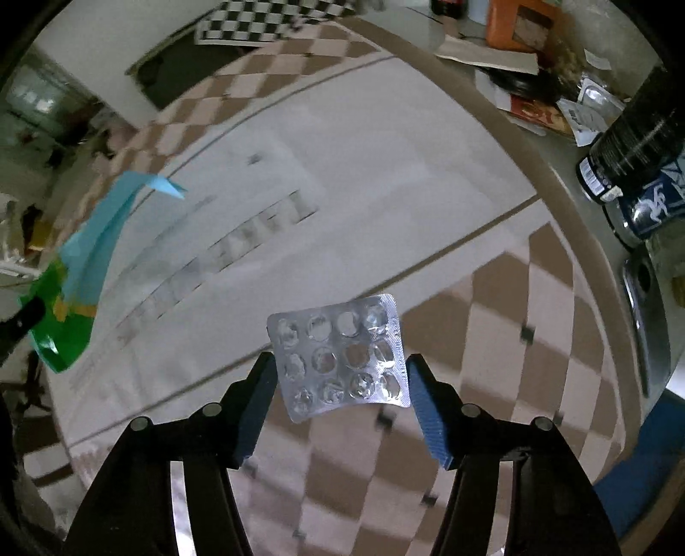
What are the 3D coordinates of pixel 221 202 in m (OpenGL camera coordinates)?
(-0.110, 0.080, -0.214)

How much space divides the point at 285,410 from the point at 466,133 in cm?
27.7

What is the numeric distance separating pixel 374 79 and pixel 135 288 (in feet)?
1.111

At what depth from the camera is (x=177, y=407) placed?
19.1 cm

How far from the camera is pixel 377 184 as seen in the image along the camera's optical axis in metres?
0.193

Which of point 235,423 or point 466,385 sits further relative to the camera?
point 466,385

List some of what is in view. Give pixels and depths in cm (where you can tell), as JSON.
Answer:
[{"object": "empty silver pill blister pack", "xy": [342, 355]}, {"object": "dark jar", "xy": [634, 146]}, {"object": "cloth", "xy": [492, 343], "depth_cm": 16.3}]

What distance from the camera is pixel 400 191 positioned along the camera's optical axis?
0.189 metres

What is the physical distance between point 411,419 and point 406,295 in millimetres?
87

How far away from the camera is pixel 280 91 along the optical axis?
23.1cm

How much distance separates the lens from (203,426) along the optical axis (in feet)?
0.210

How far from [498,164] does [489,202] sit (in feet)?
0.142

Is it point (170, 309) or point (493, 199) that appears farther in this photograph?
point (170, 309)

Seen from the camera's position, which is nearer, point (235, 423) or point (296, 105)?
point (235, 423)

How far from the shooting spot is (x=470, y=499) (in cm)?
4.1

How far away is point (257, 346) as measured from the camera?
188 mm

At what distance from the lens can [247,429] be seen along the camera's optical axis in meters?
0.072

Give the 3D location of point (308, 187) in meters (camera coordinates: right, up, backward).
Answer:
(-0.027, 0.082, -0.202)
